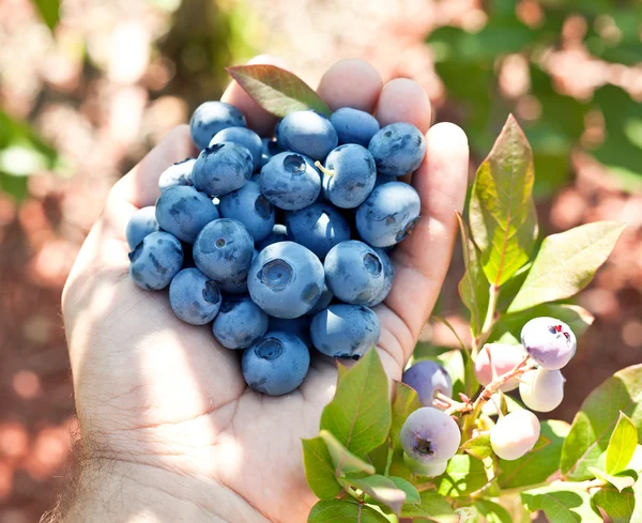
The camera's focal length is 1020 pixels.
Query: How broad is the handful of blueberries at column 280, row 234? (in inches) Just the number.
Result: 3.0
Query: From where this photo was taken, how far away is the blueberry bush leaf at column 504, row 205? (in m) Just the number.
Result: 0.252
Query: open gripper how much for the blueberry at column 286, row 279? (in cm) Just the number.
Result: 1.9
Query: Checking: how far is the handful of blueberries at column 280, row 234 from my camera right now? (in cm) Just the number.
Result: 28.1
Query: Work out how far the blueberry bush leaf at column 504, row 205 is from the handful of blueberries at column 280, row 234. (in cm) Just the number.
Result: 6.4
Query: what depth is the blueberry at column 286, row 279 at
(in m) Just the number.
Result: 0.255
